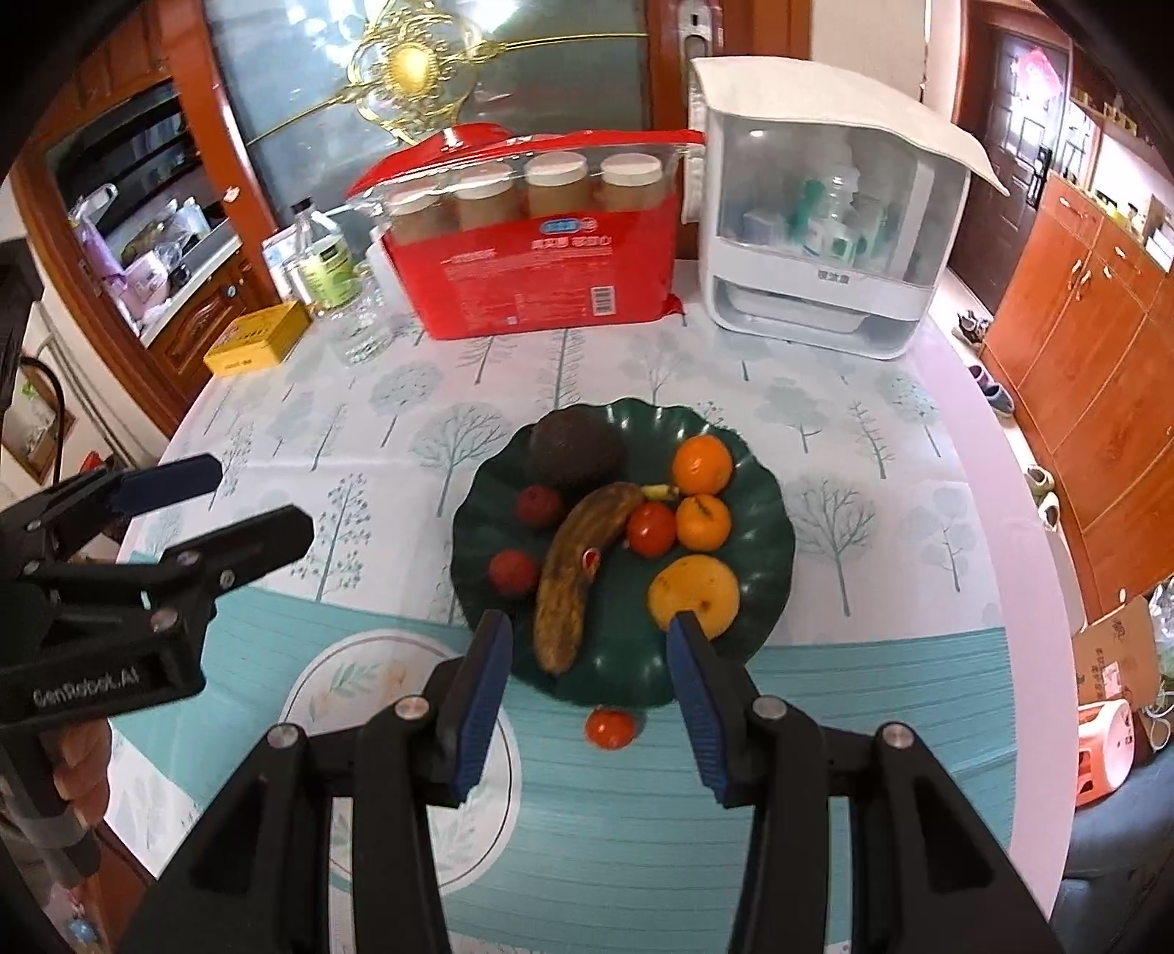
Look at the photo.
open gripper how much for the red cherry tomato at <650, 525>?
Options: 3 centimetres | 2 centimetres
Answer: 3 centimetres
How far away does the white plate at <360, 674> sit from the point where this was shot?
Options: 29 centimetres | 54 centimetres
Answer: 29 centimetres
closest to cam between the yellow box and the red cherry tomato at <650, 525>?
Options: the red cherry tomato | the yellow box
Answer: the red cherry tomato
